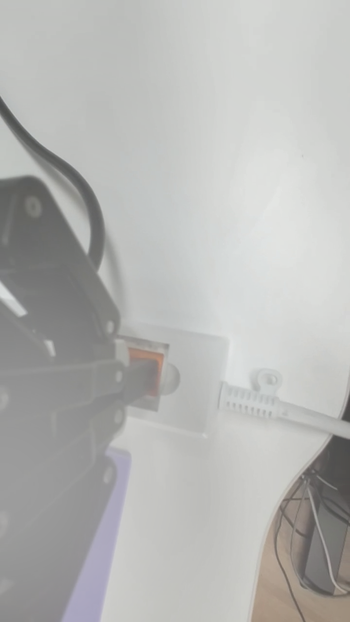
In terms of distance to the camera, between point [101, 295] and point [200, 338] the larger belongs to point [200, 338].
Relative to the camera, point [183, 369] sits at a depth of 7 inches.
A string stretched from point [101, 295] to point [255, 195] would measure 5 inches.
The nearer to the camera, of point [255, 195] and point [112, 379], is point [112, 379].
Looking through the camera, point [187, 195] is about 9 inches away.
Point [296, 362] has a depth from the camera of 8 inches.
